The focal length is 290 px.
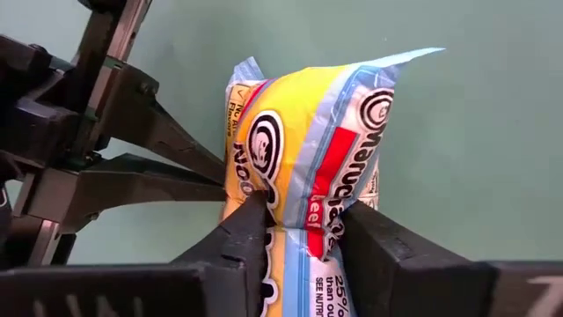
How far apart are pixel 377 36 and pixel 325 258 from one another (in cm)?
9.7

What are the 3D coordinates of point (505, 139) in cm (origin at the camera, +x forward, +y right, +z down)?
(10.6, 8.4, -0.7)

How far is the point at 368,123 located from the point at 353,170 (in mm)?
13

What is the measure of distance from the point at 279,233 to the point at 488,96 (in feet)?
0.31

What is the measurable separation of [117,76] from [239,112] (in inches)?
2.24

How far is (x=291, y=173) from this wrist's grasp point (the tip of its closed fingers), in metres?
0.03

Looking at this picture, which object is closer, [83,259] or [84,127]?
[84,127]

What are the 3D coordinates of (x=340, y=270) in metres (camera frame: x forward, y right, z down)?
(0.082, 0.017, 0.032)

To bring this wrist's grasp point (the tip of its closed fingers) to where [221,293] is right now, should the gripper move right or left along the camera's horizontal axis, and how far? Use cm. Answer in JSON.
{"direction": "left", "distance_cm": 2.0}

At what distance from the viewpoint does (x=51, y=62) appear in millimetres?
113

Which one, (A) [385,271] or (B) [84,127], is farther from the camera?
(B) [84,127]

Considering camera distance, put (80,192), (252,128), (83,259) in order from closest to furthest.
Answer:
(252,128)
(80,192)
(83,259)

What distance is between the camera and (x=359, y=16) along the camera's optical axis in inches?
5.01

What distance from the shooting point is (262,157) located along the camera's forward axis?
0.09m

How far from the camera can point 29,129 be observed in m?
0.10

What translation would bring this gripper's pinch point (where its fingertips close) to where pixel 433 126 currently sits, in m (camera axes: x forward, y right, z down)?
(0.007, 0.052, -0.032)

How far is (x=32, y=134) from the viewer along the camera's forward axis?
0.10 m

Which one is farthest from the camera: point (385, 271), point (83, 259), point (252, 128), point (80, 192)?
point (83, 259)

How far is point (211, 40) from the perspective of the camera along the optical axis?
0.17 m

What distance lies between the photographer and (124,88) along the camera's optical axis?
0.12 m

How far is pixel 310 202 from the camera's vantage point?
3.13 inches

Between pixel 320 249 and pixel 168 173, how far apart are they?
96mm

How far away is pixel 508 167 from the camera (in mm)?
106

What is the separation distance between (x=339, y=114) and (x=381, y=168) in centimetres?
6.5

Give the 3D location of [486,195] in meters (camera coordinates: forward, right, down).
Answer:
(0.110, 0.080, 0.014)

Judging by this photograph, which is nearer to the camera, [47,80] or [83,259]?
[47,80]

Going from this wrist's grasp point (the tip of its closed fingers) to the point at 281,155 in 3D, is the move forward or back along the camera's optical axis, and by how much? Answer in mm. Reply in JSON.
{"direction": "back", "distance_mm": 28}
